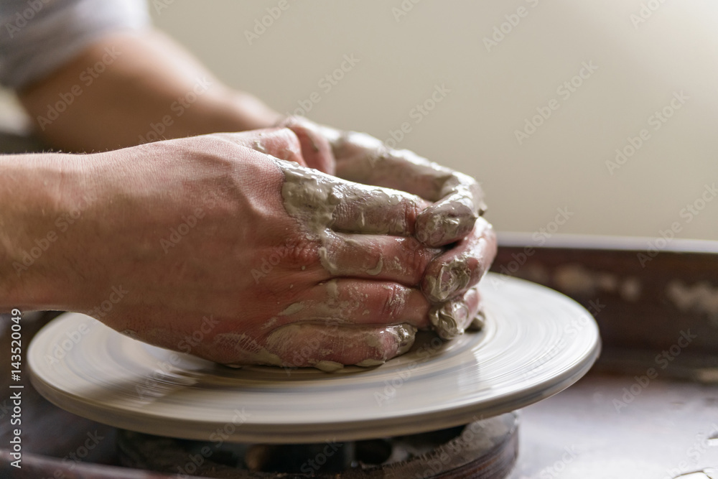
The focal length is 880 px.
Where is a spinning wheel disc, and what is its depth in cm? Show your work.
Pixel: (316, 398)
Opposite edges: (45, 394), (597, 355)
Size in pixels = sqrt((597 - 45)^2 + (394 - 355)^2) = 553 px
True size: about 26.0 cm
Depth = focal length * true size / size in pixels = 880 * 26.0 / 553 = 41.4 cm
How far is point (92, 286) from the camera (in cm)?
39.4
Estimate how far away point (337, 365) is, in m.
0.420
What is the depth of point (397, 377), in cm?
41.4
